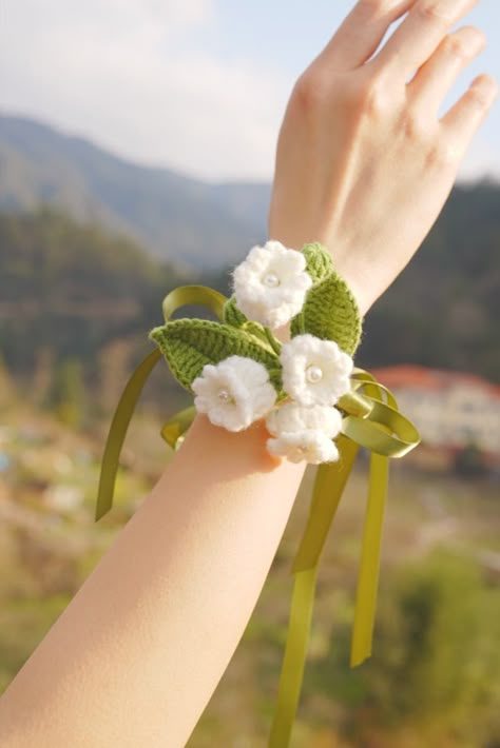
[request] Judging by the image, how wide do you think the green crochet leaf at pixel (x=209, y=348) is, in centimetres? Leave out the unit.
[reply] 2.9
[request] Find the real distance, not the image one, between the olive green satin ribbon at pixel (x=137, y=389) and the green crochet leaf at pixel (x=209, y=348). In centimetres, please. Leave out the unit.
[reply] 8.1
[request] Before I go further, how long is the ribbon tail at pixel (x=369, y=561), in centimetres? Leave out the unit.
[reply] 9.7
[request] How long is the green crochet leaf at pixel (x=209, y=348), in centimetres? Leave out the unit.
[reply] 5.3
